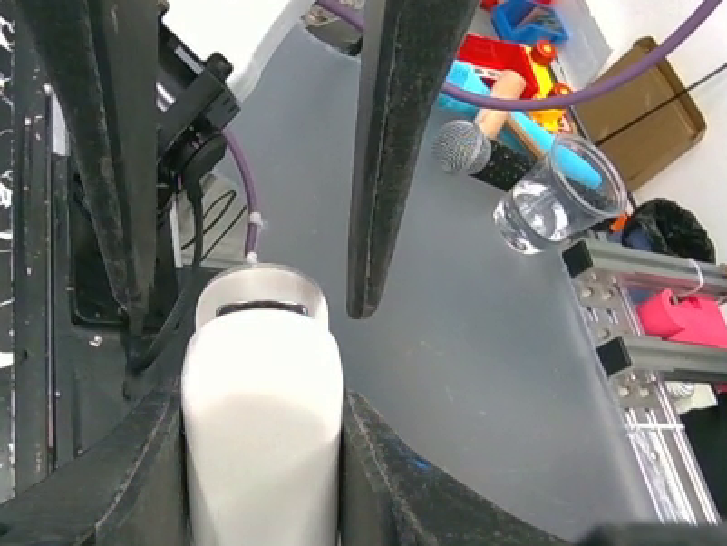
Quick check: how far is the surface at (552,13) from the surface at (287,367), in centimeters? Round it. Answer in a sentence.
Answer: The segment joining the surface at (552,13) and the surface at (287,367) has a length of 289 centimeters.
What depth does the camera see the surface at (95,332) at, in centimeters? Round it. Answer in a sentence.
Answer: The surface at (95,332) lies at roughly 43 centimeters from the camera.
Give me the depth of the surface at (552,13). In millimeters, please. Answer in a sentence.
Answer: The depth of the surface at (552,13) is 2758 millimeters.
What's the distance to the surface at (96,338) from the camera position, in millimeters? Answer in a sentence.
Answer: The range from the camera to the surface at (96,338) is 424 millimeters.
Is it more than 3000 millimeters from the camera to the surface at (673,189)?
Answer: No
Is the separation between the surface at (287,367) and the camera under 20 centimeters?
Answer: Yes
